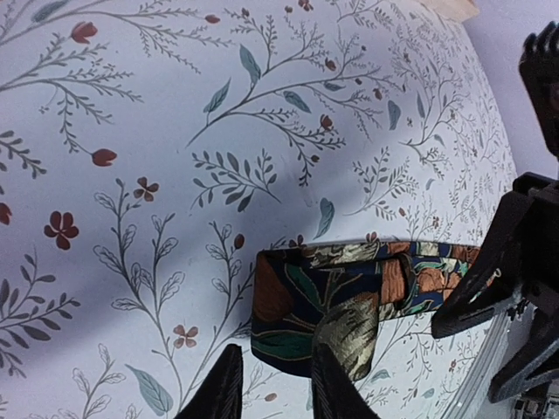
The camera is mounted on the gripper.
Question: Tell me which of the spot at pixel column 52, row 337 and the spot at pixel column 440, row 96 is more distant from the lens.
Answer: The spot at pixel column 440, row 96.

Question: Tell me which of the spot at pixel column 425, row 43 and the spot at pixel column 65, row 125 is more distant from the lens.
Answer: The spot at pixel column 425, row 43.

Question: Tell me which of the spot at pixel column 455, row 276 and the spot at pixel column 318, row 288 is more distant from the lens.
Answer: The spot at pixel column 455, row 276.

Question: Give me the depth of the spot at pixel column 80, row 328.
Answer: 10.9 centimeters.

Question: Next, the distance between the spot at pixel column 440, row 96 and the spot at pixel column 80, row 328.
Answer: 40.8 centimeters.

